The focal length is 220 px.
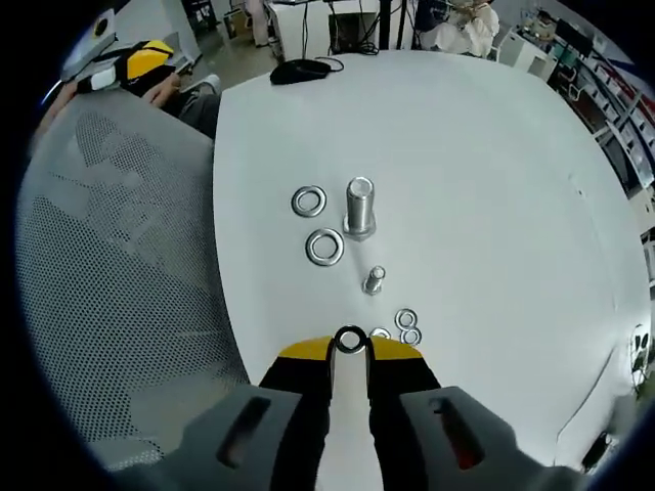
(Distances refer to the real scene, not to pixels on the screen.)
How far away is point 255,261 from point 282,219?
5.2 centimetres

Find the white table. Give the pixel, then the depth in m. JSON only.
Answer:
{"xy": [491, 164], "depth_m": 0.232}

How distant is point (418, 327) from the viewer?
17.7 cm

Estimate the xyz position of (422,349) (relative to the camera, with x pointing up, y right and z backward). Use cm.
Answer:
(-9.6, 7.3, -17.1)

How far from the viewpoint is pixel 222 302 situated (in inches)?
8.53

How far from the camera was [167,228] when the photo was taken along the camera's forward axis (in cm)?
18.6

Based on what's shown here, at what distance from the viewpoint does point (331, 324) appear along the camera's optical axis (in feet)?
0.599

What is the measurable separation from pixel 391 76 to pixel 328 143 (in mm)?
226

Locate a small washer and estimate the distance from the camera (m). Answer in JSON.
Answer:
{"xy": [350, 340], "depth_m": 0.140}

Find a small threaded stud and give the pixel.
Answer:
(374, 279)

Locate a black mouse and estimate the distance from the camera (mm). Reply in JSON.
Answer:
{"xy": [300, 70], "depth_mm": 285}

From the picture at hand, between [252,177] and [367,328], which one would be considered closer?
[367,328]

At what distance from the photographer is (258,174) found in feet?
0.789

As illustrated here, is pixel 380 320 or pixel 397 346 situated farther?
pixel 380 320

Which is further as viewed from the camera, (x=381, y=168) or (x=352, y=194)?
(x=381, y=168)

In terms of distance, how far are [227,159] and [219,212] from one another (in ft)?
0.285

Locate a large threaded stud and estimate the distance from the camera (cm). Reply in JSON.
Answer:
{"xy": [358, 207], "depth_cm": 15.4}

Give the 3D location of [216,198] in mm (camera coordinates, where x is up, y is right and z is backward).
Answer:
(56, -157, -234)

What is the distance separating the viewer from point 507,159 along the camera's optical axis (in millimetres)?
236

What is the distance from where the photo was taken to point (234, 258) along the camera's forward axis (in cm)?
20.7

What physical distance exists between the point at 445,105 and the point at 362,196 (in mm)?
284

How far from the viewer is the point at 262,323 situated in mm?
185
